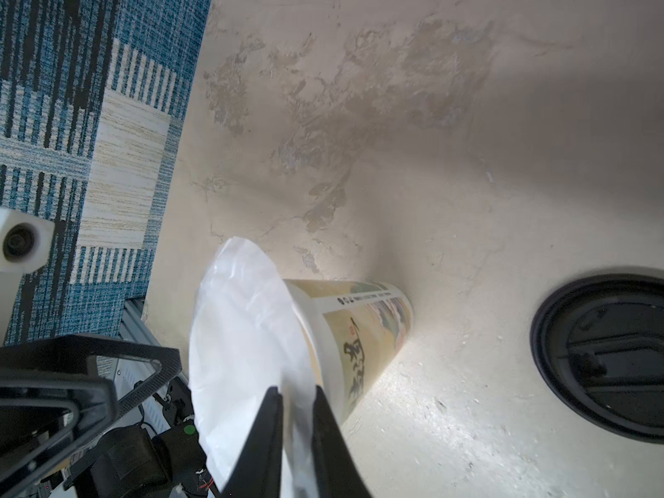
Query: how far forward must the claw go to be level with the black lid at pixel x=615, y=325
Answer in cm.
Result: ~6.7 centimetres
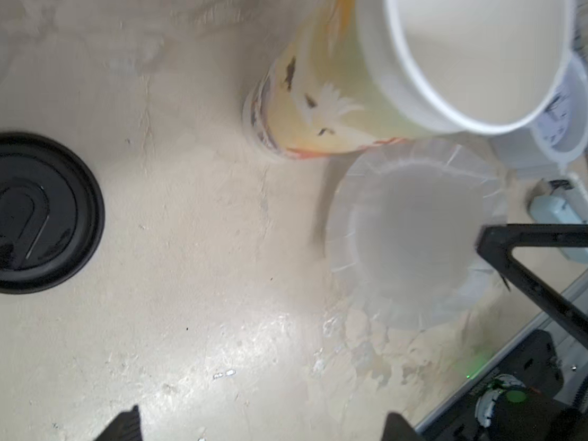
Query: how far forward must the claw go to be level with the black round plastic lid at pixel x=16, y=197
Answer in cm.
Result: ~11.9 centimetres
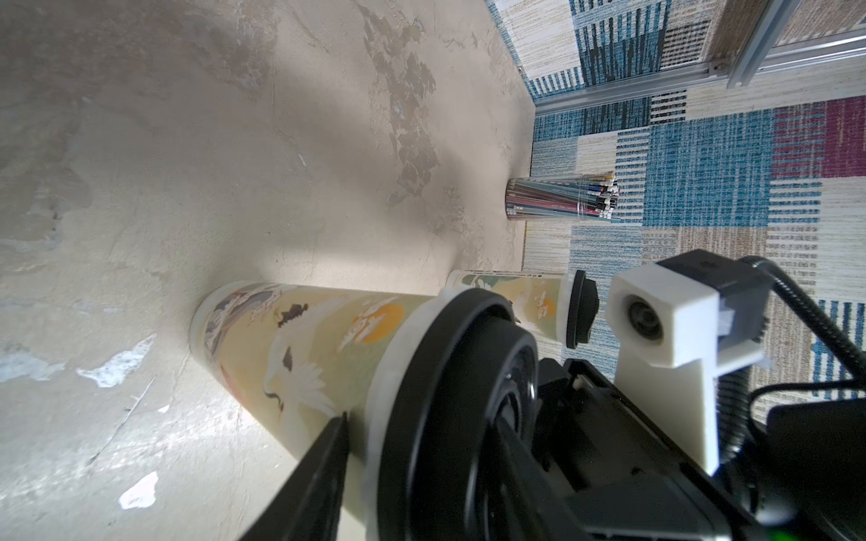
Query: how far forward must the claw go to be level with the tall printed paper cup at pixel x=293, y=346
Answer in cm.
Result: ~2.3 centimetres
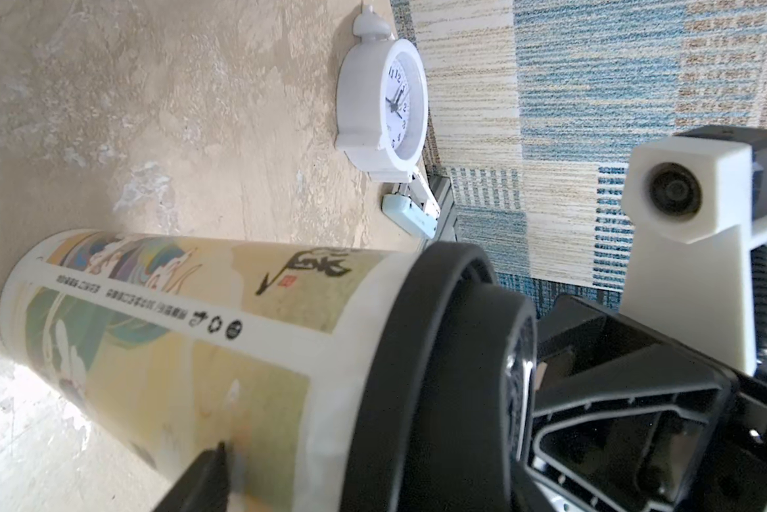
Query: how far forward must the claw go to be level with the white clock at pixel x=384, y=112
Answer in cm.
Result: ~28.7 centimetres
